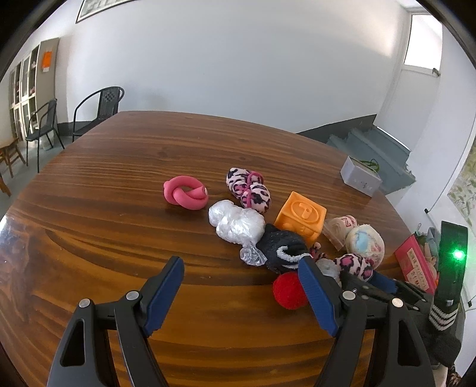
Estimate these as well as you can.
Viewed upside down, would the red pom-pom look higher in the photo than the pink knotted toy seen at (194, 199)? yes
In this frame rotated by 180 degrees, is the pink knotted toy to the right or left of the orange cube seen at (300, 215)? right
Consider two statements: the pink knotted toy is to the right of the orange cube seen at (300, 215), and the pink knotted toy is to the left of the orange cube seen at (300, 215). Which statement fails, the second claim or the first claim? the first claim
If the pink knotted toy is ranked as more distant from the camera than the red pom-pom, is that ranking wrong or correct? correct
